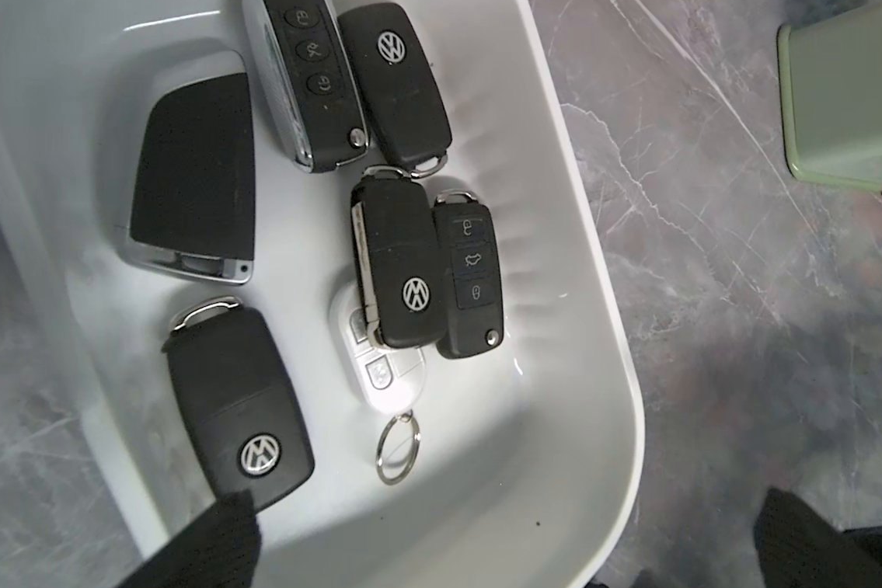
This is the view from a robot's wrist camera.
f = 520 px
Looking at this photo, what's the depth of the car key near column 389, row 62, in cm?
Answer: approx. 21.5 cm
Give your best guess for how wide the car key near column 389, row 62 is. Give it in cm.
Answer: approx. 3.2 cm
